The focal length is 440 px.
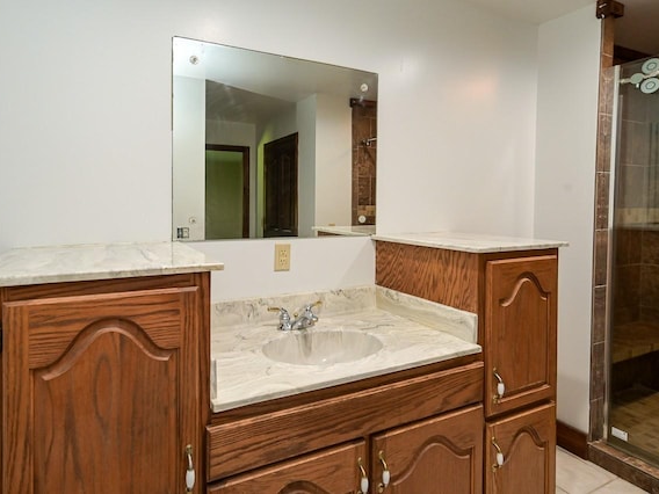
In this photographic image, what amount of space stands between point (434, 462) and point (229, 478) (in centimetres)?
65

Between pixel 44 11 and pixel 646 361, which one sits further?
pixel 646 361

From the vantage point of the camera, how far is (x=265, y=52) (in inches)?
67.6

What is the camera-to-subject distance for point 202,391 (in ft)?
3.41

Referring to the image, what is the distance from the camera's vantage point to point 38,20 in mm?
1364

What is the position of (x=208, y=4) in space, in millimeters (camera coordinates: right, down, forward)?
(-433, -869, 1594)

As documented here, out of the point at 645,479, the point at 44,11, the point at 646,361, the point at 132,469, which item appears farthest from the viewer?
the point at 646,361

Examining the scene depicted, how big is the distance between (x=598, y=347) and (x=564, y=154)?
1021 millimetres

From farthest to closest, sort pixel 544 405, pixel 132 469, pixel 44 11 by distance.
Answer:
pixel 544 405
pixel 44 11
pixel 132 469

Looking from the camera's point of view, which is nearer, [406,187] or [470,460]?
[470,460]

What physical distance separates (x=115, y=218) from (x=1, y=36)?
23.9 inches

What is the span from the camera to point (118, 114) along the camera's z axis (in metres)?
1.48

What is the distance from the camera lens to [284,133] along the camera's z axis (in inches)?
70.4

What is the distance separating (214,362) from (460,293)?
86 cm

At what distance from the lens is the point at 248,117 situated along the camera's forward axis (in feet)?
5.64

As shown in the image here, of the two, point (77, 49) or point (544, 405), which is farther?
point (544, 405)

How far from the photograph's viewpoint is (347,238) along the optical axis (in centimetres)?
193

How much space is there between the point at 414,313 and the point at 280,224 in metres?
0.64

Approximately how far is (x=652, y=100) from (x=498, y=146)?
71cm

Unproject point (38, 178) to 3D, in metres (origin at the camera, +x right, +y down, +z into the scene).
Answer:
(-0.90, -0.21, 1.38)

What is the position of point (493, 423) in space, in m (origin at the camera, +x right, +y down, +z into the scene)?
(0.56, 0.61, 1.52)

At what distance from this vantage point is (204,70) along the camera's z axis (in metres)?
1.61

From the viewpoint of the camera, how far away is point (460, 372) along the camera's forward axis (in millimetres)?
1435
